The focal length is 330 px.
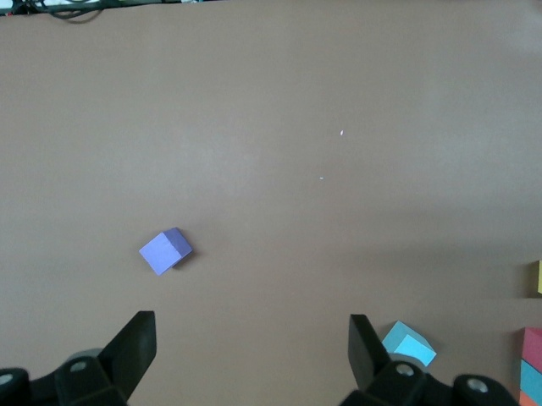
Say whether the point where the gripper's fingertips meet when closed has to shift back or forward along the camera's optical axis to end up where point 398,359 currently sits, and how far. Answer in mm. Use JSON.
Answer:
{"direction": "back", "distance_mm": 53}

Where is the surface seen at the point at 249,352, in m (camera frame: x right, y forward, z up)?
(-0.049, 0.656, -0.293)

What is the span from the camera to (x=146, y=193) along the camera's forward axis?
2.132ft

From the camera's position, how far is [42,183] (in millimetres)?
669

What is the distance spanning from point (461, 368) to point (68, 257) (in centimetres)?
81.2

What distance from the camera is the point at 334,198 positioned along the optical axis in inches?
24.28

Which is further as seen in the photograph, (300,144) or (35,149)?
(35,149)

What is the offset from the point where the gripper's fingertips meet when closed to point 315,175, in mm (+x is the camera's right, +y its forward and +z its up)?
(89, 453, 121)

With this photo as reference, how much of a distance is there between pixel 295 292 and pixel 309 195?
0.622 feet

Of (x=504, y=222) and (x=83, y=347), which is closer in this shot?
(x=504, y=222)

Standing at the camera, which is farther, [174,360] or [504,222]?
[174,360]

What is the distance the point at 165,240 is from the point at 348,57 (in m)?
0.471

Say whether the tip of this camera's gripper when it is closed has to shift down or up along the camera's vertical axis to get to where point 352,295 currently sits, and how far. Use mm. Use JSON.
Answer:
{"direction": "down", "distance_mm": 108}

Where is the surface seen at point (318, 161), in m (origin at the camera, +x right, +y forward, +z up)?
(0.083, 0.615, 0.084)

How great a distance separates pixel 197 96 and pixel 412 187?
0.439 m

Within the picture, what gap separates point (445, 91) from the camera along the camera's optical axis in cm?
58.4

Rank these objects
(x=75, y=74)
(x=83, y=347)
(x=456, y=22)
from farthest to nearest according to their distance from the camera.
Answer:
(x=83, y=347), (x=75, y=74), (x=456, y=22)

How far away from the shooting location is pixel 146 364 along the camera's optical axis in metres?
0.139

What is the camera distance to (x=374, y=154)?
60.4 centimetres

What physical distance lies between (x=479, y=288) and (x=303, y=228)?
0.345 meters

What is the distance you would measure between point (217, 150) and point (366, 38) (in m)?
0.342

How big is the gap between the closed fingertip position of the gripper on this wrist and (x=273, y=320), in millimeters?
509

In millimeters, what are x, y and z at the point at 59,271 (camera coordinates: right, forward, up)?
(-447, 681, -137)

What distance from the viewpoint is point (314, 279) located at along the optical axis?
2.075ft

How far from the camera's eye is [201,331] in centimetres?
66.2

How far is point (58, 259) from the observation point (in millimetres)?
679

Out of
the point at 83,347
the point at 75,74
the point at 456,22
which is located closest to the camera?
the point at 456,22
